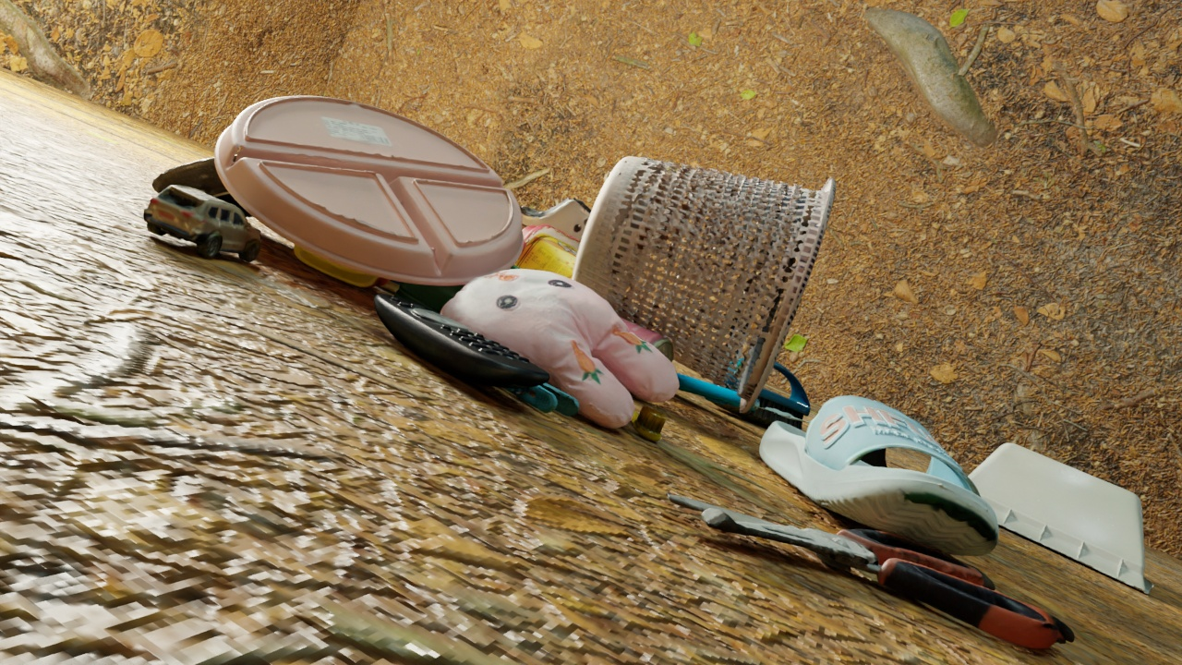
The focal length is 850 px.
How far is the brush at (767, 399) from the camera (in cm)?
97.0
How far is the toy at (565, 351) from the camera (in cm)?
54.8
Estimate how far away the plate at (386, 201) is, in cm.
62.6
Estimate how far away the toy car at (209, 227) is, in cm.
53.2
